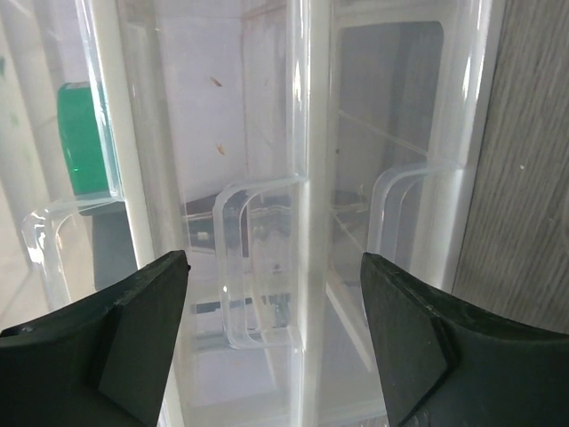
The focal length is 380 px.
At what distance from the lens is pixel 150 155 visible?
0.439 ft

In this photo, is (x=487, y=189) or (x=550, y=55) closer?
(x=550, y=55)

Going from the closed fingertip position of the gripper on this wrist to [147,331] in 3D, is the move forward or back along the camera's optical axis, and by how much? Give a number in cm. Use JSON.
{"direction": "back", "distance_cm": 4.1}

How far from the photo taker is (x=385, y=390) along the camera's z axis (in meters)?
0.123

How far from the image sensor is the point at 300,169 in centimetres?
14.5

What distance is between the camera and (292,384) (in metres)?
0.198

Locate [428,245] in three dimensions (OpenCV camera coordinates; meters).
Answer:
(0.072, 0.016, 0.193)

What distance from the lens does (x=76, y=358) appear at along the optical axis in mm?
70

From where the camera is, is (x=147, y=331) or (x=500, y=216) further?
(x=500, y=216)

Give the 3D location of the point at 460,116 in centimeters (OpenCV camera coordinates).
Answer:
(7.3, -4.0, 15.9)

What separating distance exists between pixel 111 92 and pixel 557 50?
0.459ft

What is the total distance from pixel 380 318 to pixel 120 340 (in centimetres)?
8.0

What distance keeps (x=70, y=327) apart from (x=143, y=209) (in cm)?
6.4

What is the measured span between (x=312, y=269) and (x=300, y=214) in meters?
0.025

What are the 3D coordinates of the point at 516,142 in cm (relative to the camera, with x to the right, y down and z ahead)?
(8.4, -2.6, 13.9)

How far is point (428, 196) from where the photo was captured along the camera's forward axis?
0.190 metres

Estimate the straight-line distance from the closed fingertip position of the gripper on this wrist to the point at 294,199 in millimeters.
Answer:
26

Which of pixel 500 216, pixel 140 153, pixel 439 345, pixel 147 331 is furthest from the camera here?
pixel 500 216

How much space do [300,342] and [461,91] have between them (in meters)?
0.131

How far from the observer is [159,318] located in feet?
0.390

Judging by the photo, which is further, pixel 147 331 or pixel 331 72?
pixel 331 72

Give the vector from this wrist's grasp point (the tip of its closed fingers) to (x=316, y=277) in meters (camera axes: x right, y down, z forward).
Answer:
(0.019, 0.009, 0.014)

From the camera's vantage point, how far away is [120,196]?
13.5 cm

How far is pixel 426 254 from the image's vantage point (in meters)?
0.196

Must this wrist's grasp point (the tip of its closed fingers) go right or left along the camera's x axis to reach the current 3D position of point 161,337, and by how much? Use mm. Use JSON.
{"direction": "left", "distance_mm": 34}

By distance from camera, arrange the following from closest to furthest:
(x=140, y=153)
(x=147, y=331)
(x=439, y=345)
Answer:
1. (x=439, y=345)
2. (x=147, y=331)
3. (x=140, y=153)

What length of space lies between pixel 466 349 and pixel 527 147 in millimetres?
95
